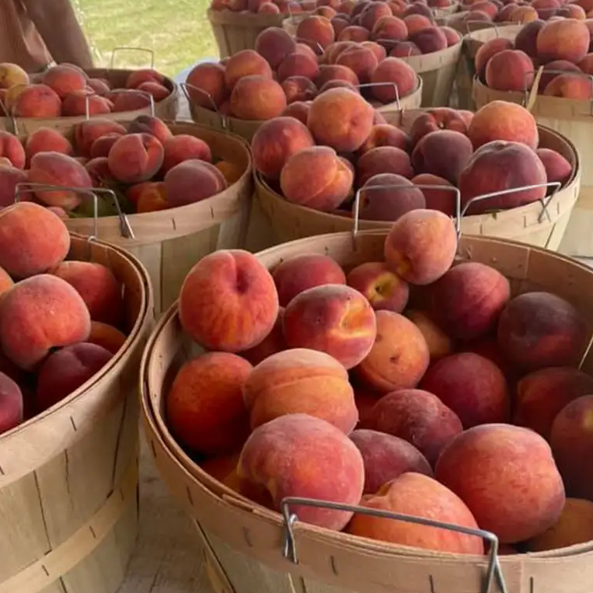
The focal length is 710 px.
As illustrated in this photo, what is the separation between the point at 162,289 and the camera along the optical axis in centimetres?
110

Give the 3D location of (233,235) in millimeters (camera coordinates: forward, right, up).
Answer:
(1168, -104, 100)

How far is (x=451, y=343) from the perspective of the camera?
0.88 m

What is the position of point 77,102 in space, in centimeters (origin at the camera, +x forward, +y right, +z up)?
(152, -47, 42)

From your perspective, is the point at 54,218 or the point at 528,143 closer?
the point at 54,218

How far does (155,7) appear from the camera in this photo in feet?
18.4

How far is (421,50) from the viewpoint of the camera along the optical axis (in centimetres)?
185

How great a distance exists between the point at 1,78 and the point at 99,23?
382 centimetres

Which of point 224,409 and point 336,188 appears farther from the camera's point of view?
point 336,188

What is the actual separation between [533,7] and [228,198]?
155 cm

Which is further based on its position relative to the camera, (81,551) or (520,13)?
(520,13)

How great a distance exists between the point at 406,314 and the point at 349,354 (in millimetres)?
185

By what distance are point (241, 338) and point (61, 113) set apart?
1.02 meters

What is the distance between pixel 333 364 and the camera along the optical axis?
0.67 m

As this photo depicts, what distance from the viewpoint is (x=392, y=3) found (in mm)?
2210

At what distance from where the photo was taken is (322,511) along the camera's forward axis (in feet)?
1.69

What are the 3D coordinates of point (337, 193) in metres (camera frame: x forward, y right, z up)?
(1.06, 0.06, 0.15)

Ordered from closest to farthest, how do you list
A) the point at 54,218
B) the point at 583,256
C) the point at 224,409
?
1. the point at 224,409
2. the point at 54,218
3. the point at 583,256

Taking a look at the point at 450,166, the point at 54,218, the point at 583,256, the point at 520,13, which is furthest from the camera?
the point at 520,13

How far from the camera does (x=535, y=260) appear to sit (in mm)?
871

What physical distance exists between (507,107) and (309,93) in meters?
0.51

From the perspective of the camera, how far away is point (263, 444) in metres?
0.55

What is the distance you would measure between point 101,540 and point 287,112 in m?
0.86
